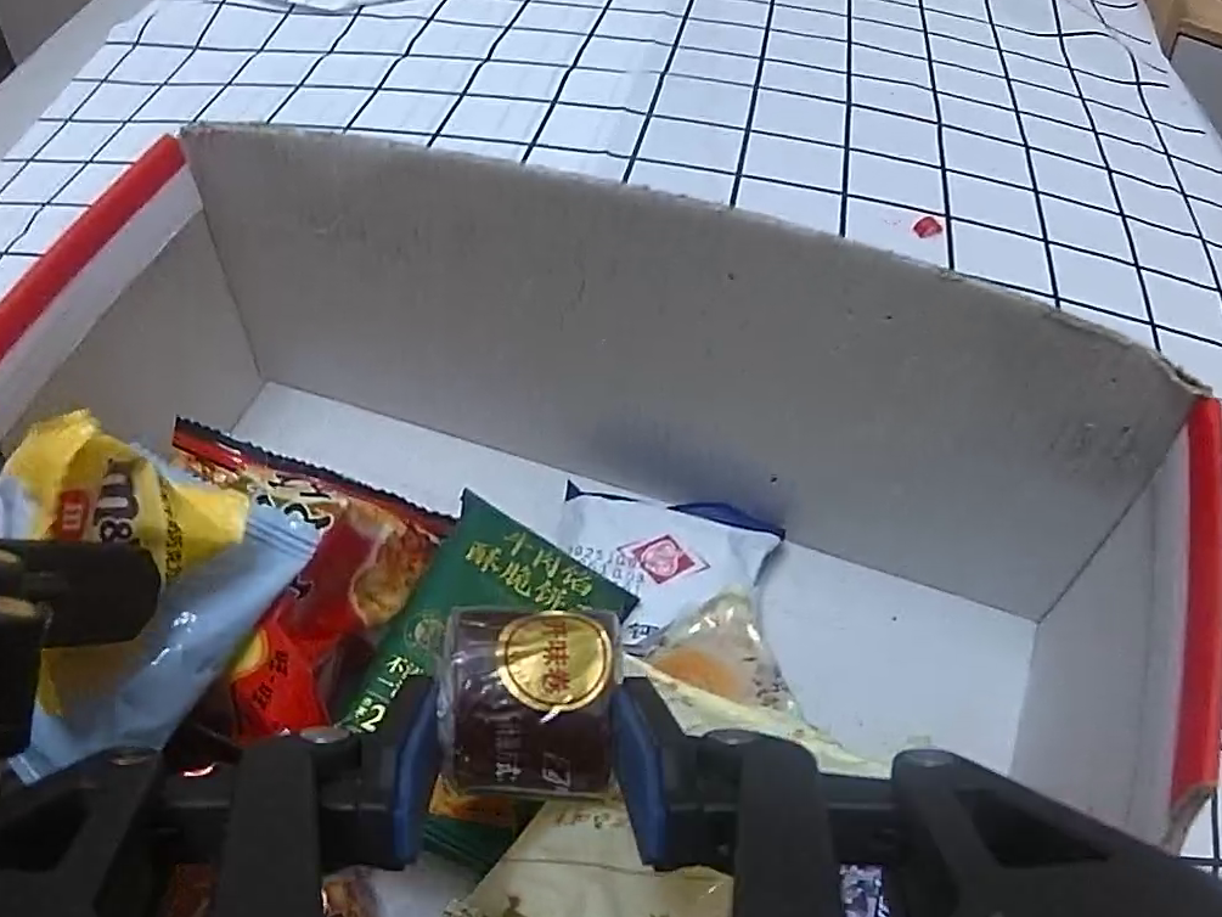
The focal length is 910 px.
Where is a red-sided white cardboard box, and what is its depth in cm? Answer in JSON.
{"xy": [990, 484], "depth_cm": 21.6}
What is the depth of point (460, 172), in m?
0.216
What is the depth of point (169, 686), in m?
0.176
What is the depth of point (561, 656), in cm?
14.5
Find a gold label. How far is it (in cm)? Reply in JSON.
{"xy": [551, 659], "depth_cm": 14.5}
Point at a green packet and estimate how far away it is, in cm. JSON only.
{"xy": [490, 561], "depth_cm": 22.4}
